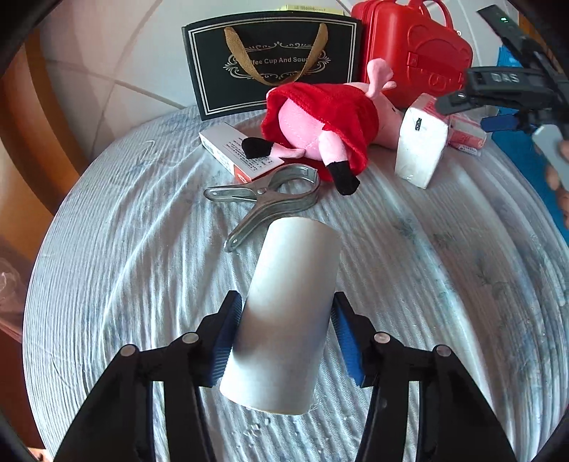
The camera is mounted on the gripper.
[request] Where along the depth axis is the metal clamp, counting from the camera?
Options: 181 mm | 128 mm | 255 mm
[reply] 181 mm
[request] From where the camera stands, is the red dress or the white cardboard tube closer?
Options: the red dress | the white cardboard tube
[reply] the white cardboard tube
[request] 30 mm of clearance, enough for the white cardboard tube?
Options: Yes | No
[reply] No
